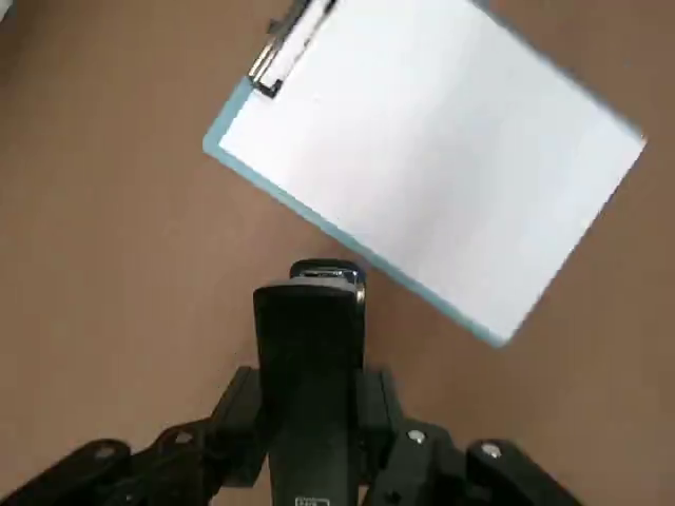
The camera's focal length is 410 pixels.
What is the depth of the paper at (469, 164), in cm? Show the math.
True size: about 31.2 cm
Opposite edges: (268, 28), (579, 238)
Size in pixels = sqrt((579 - 268)^2 + (238 - 28)^2) = 375 px
Depth = focal length * true size / size in pixels = 410 * 31.2 / 375 = 34.1 cm
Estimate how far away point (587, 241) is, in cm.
35.4
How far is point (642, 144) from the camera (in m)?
0.349
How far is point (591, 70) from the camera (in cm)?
34.0
